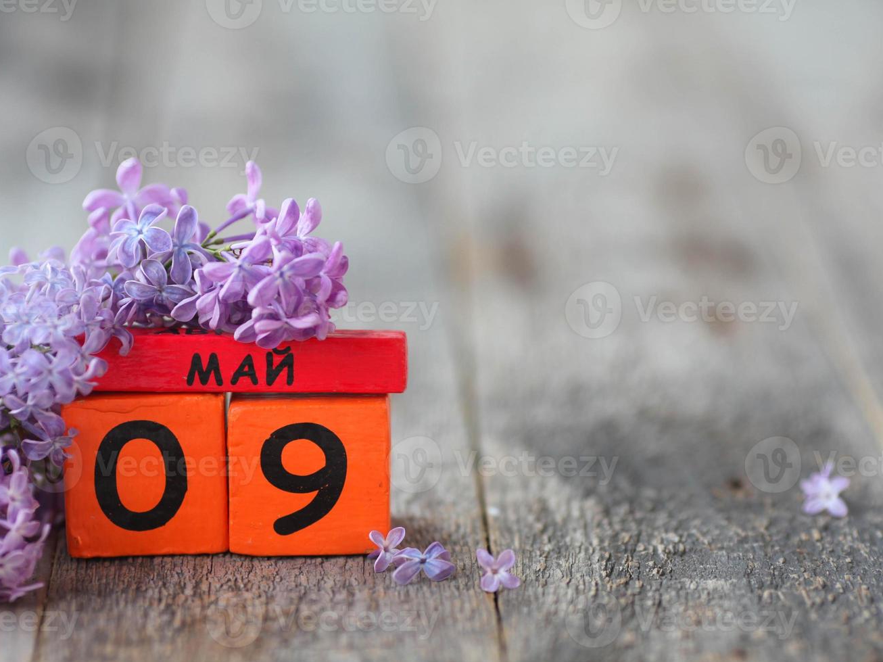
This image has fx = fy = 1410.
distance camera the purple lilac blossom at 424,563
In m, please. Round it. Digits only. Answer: 0.44
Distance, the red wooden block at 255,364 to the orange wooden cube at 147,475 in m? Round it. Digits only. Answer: 0.05
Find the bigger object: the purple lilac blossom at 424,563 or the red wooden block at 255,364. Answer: red wooden block
